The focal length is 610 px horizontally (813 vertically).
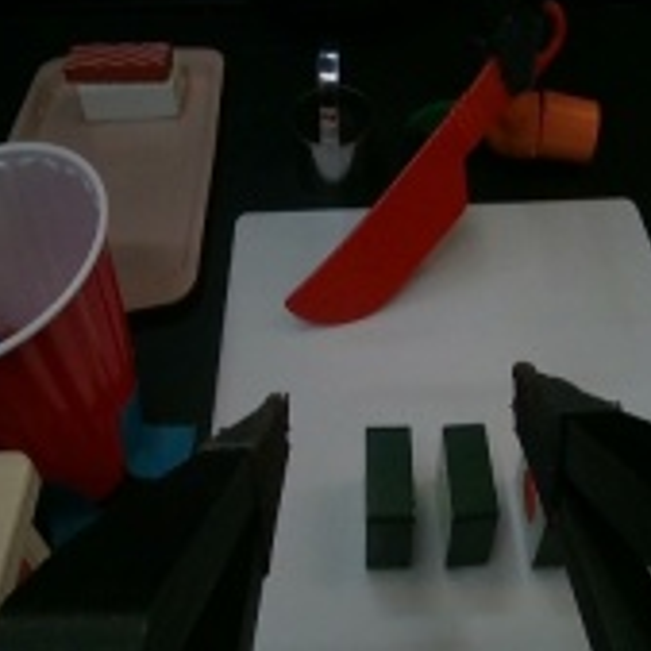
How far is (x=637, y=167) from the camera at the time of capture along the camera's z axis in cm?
41.8

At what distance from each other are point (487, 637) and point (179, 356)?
8.13 inches

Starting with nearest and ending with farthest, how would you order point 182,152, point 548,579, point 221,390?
point 548,579 < point 221,390 < point 182,152

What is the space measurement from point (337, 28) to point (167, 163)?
0.606 feet

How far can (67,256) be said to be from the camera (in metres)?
0.31

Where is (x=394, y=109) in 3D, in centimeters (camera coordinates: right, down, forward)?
(5.5, -12.8, 47.4)

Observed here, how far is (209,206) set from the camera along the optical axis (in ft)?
1.40

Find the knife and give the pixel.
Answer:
[425,198]

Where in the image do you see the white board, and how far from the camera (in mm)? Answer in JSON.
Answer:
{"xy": [479, 629], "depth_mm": 256}

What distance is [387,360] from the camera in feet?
1.11

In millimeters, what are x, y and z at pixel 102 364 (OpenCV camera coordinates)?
(-94, 12, 267)

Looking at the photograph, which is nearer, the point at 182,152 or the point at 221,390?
the point at 221,390

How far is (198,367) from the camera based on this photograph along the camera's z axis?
0.35 meters

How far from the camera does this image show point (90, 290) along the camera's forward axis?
25.3 cm

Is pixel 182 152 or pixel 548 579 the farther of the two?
pixel 182 152

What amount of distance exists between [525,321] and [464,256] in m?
0.05

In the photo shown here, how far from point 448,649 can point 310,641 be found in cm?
5.9

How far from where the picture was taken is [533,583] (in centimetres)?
26.4

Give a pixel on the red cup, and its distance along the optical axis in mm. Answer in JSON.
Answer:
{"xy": [13, 302], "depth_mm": 314}

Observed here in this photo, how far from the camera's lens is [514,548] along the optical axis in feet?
0.90
